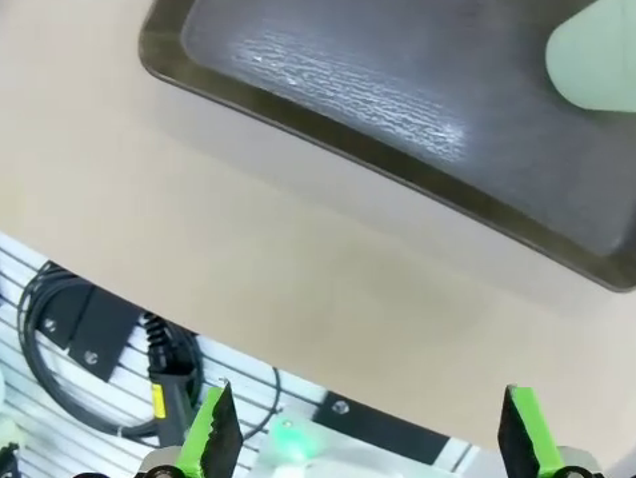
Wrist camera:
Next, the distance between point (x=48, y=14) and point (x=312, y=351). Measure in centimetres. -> Close to 33.3 cm.
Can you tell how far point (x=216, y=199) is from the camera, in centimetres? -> Roughly 32.9 cm from the viewpoint.
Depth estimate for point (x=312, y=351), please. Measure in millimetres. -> Somewhere near 347 mm.
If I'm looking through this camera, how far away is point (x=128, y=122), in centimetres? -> About 32.2 cm from the camera.
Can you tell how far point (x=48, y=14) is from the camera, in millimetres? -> Around 309 mm.
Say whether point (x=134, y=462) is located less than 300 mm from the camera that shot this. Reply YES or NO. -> NO
